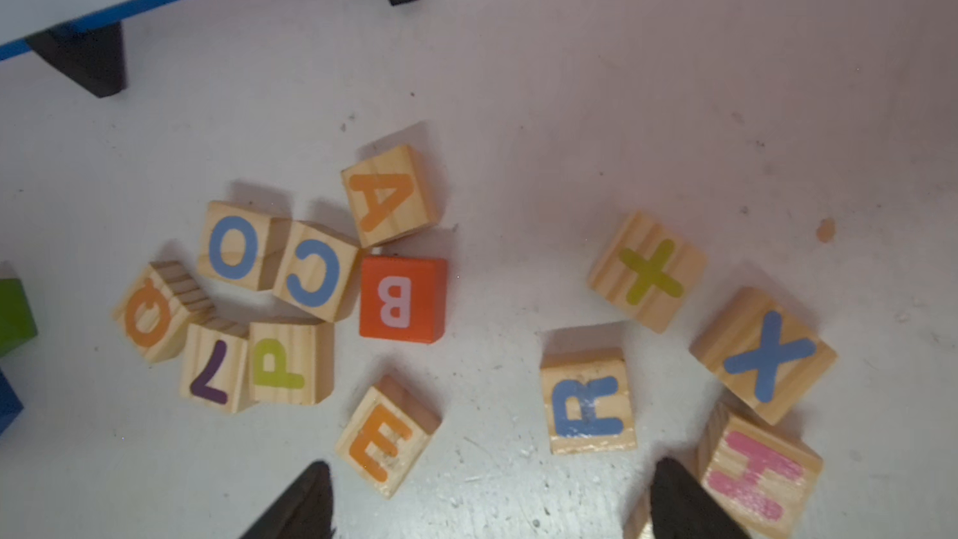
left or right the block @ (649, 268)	Right
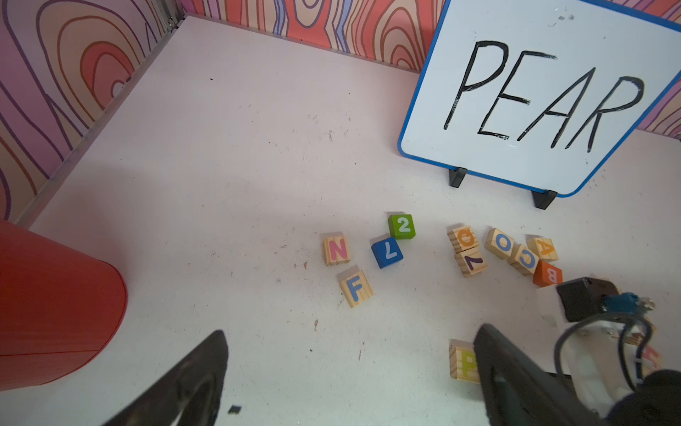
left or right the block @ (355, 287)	Right
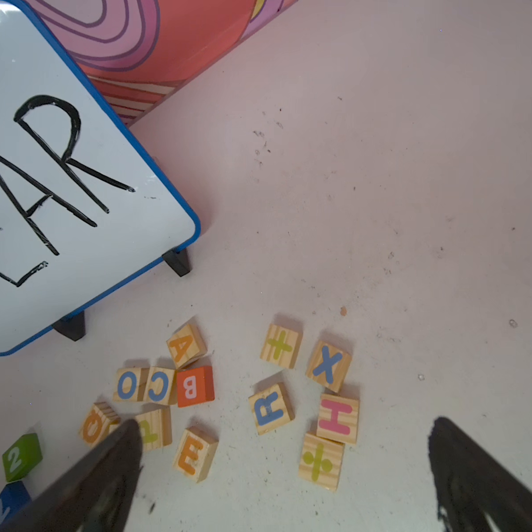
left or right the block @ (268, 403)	Left
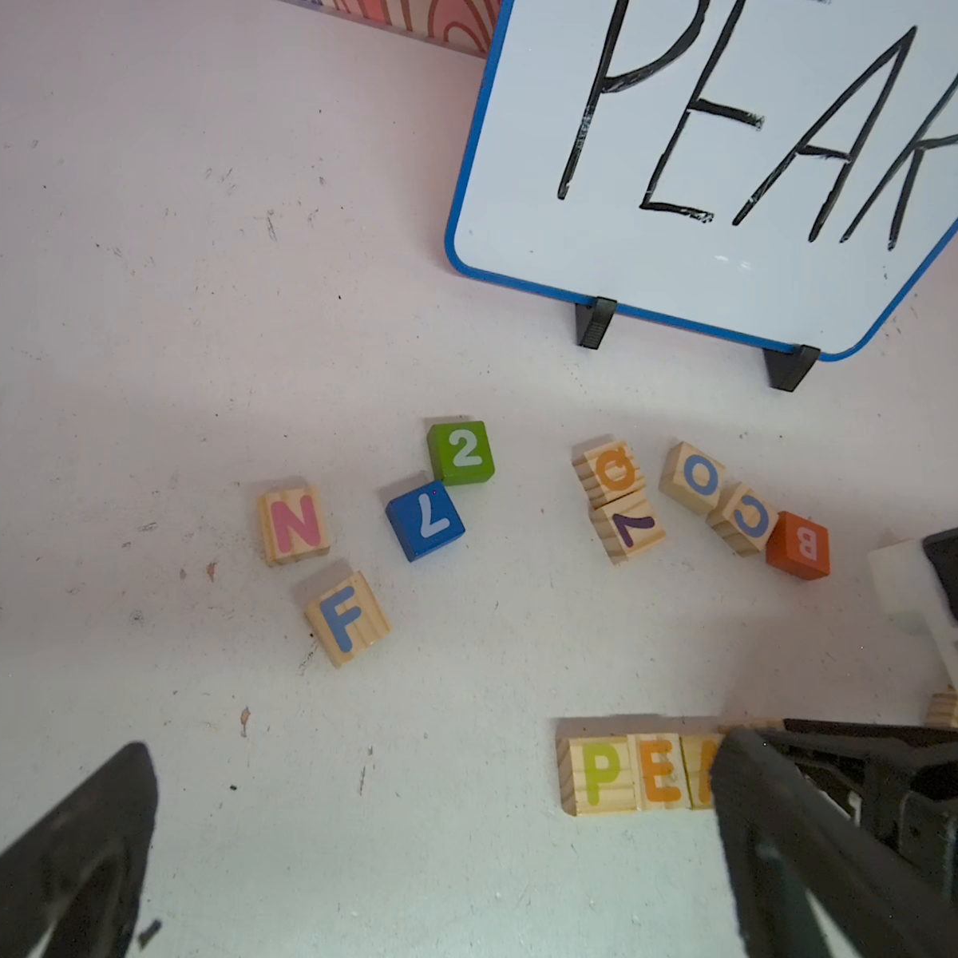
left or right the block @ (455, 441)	Right
